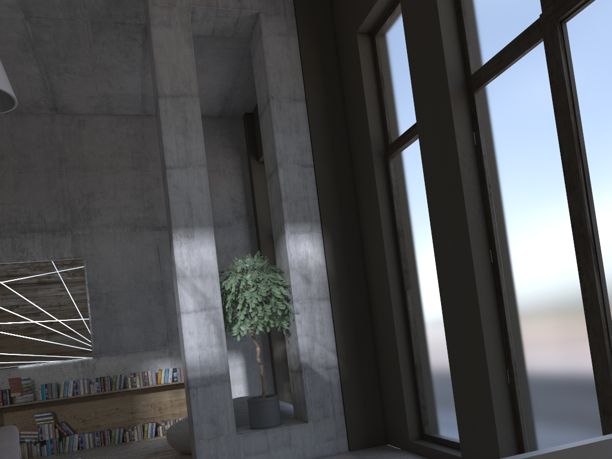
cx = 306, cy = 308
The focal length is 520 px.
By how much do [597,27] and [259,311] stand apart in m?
3.50

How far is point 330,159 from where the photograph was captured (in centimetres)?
569

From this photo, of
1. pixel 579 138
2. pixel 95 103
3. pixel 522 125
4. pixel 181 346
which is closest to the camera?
pixel 579 138

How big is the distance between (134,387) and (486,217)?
19.1 feet

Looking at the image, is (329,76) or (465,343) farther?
(329,76)

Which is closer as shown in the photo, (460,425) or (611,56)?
(611,56)

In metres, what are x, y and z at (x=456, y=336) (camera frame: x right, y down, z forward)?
(1.21, 0.22, 4.21)

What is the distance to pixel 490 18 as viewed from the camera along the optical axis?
149 inches

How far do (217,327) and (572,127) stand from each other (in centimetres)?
344

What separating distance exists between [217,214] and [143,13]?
3305 mm

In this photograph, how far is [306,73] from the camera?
570cm

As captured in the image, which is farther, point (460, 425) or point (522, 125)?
point (460, 425)

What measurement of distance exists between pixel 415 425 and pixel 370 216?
217cm

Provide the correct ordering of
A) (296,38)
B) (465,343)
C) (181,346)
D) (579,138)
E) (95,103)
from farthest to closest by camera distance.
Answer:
1. (95,103)
2. (296,38)
3. (181,346)
4. (465,343)
5. (579,138)

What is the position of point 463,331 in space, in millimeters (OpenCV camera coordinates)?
(1234, 180, 4108)

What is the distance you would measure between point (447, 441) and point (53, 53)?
255 inches

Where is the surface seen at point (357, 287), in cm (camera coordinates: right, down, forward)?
(56, -23, 566)

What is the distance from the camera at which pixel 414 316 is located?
519 centimetres

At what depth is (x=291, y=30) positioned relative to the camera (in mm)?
5698

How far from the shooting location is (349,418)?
216 inches

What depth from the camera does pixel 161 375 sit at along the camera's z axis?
7.94 meters

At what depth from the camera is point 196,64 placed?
23.6 ft

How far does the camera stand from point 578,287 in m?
3.26
